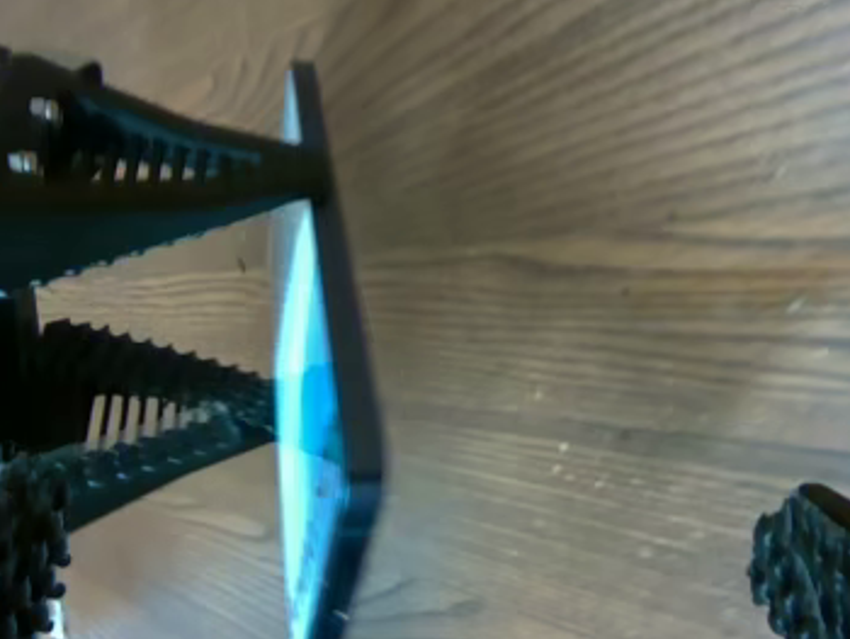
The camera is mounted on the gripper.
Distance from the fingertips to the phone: 48 millimetres.
